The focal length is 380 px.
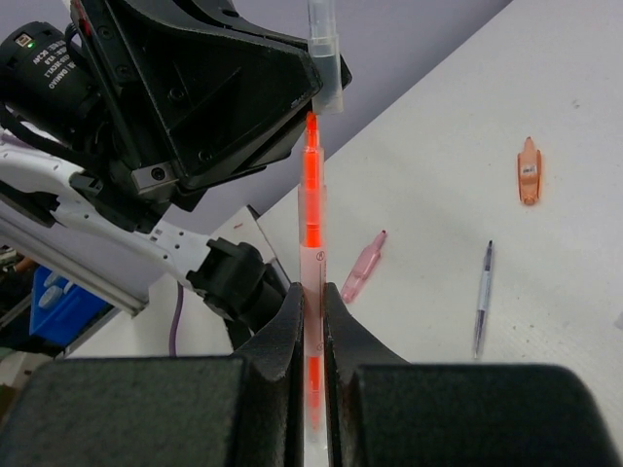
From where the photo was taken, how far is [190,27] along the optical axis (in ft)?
0.460

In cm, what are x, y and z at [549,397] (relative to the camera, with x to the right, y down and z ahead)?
(2.0, 1.4, 3.3)

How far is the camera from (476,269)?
441mm

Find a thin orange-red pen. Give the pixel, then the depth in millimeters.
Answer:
(311, 208), 129 millimeters

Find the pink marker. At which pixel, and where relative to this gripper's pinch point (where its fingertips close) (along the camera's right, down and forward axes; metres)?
[361,269], offset (0.059, 0.022, 0.373)

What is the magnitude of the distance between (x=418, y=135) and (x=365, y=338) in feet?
1.976

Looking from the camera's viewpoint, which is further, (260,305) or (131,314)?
(131,314)

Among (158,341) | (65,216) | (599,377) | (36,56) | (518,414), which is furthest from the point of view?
(158,341)

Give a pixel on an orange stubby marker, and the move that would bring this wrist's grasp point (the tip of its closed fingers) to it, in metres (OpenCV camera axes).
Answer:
[528, 172], offset (0.258, -0.100, 0.317)

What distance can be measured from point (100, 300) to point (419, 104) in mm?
867

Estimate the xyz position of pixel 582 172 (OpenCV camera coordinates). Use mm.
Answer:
(307, -78, 441)

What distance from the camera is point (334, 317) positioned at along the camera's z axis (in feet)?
0.366

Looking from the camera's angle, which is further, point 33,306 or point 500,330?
point 33,306

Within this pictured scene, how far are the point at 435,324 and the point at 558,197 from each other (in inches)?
8.09

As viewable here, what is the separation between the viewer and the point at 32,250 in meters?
0.632

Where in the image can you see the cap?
(325, 60)

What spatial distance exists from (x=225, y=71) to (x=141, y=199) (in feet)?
0.596

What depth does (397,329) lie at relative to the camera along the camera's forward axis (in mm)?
449

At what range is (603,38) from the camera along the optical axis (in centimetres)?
55.1

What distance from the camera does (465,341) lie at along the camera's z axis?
398 millimetres

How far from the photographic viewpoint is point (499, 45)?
671 millimetres
